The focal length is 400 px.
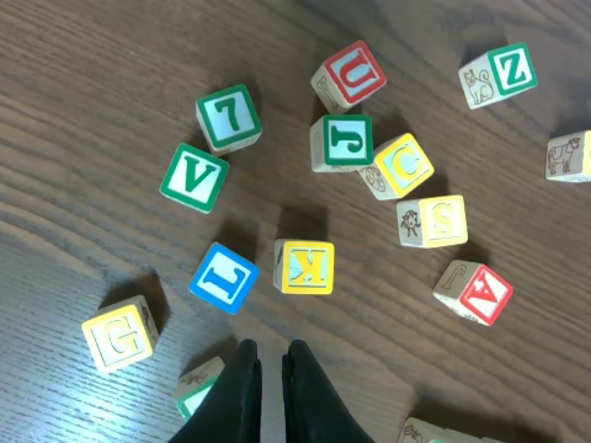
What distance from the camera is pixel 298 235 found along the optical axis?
260 millimetres

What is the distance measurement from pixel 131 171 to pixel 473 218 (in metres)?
0.232

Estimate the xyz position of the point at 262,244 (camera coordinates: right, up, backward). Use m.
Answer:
(-0.021, -0.015, -0.255)

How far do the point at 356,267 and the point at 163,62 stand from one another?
18.0 cm

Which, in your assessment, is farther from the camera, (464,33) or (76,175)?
(464,33)

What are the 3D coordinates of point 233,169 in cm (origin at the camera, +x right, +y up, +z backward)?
(-4.0, 3.3, -25.1)

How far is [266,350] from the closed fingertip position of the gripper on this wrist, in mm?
168

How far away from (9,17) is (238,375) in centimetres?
26.3

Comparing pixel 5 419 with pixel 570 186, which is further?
pixel 570 186

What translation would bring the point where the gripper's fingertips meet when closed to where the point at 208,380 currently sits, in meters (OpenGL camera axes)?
(-0.041, -0.055, -0.125)

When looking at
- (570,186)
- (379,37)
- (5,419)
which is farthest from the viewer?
(570,186)

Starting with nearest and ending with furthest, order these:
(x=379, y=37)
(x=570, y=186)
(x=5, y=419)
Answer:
(x=5, y=419), (x=379, y=37), (x=570, y=186)

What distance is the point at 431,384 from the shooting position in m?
0.281

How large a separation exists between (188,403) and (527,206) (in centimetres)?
26.5

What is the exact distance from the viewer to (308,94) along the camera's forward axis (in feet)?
0.861

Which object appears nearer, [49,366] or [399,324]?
[49,366]

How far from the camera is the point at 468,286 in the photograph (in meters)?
0.254

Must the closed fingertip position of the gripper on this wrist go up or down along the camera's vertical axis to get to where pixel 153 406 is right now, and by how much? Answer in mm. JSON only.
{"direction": "down", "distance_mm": 80}

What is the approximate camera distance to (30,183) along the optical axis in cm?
22.4

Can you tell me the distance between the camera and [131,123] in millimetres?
237

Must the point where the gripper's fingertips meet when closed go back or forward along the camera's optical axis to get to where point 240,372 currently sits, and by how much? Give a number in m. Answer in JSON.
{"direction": "back", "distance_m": 0.020}

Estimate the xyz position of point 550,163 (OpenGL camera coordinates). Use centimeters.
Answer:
(18.3, 4.2, -29.8)

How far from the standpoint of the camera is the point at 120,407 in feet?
0.770

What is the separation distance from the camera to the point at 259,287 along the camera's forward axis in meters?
0.254

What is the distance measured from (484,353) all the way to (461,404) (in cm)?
3.9

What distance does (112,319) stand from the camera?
0.676ft

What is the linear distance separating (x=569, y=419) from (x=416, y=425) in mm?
126
